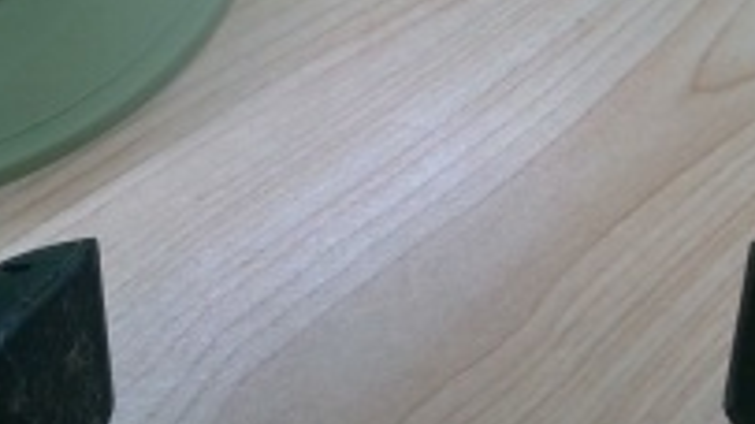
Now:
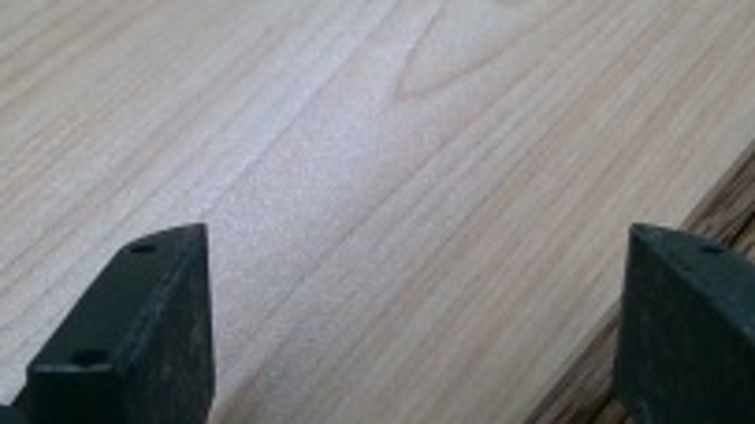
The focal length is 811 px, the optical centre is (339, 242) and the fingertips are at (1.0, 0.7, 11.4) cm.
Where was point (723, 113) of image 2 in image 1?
out of view
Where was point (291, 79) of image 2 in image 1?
[602, 62]
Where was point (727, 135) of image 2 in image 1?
out of view
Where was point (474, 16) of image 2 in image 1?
out of view
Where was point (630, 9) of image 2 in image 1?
out of view
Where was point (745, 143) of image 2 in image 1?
out of view
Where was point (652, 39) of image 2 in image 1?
out of view
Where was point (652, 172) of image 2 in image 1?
out of view
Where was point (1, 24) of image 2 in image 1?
out of view
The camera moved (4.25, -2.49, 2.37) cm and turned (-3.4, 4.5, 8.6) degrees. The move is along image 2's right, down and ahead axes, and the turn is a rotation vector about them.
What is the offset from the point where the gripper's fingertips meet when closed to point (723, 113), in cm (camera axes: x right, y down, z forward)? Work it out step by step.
Match in image 1: out of view, so can't triangulate
Depth by eye ≈ 14.4 cm
Right of the camera = (x - centre x) · depth / focal length = (723 - 339) · 14.4 / 811 = 6.8 cm
Down from the camera = (y - centre y) · depth / focal length = (113 - 242) · 14.4 / 811 = -2.3 cm
Offset = (right, down, depth) - fingertips = (6.8, -2.3, 14.4) - (1.0, 0.7, 11.4) = (5.8, -3.0, 3.0) cm
Between the fingers? no
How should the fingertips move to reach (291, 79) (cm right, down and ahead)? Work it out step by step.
Match in image 1: (602, 62)
Lens distortion: small
Corrected for the turn = (602, 62) rotated by (3.4, -4.5, -8.6) degrees = (504, -17)
Parallax in x = 504 - 291 = 213 px
Pixels from centre = 504 - 339 = 165 px
Depth = (focal length · move right - pixels from centre · move ahead) / parallax = (811 · 4.25 - 165 · 2.37) / 213 = (3446.75 - 391.05) / 213 = 3055.7 / 213 = 14.3 cm
Right of the camera = (x - centre x) · depth / focal length = (291 - 339) · 14.3 / 811 = -0.8 cm
Down from the camera = (y - centre y) · depth / focal length = (79 - 242) · 14.3 / 811 = -2.9 cm
Offset = (right, down, depth) - fingertips = (-0.8, -2.9, 14.3) - (1.0, 0.7, 11.4) = (-1.8, -3.6, 2.9) cm
Between the fingers? no
